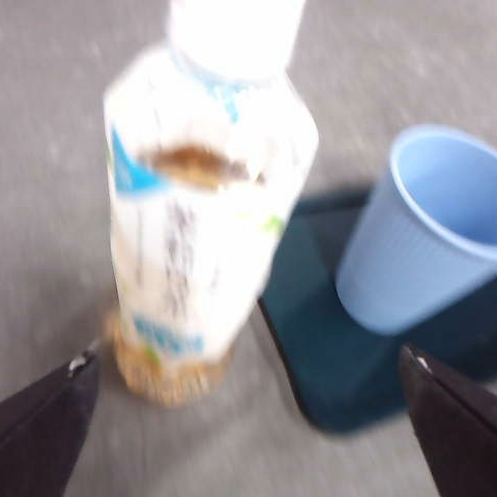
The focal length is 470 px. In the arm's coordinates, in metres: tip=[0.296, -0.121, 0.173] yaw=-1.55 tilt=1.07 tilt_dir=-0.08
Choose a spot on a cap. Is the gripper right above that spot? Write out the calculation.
Cap: at (237, 38)
Spot straight below the gripper: below the image
Offset right in the image ≈ -0.014 m
Offset up in the image ≈ 0.047 m
Image right, in the arm's axes = (cos(yaw), sin(yaw)) = (cos(-1.55), sin(-1.55)) = (0.021, -1.000)
Image up, in the arm's axes = (-sin(yaw), cos(yaw)) = (1.000, 0.021)
Move = offset right · image right + offset up · image up = -0.014 · (0.021, -1.000) + 0.047 · (1.000, 0.021) = (0.047, 0.015) m
New position = tip + move = (0.296, -0.121) + (0.047, 0.015) = (0.343, -0.106) m
Distance to move = √(0.047² + 0.015²) = 0.049 m
Lined up (within 0.02 m)? 0.049 ≥ 0.02, so no
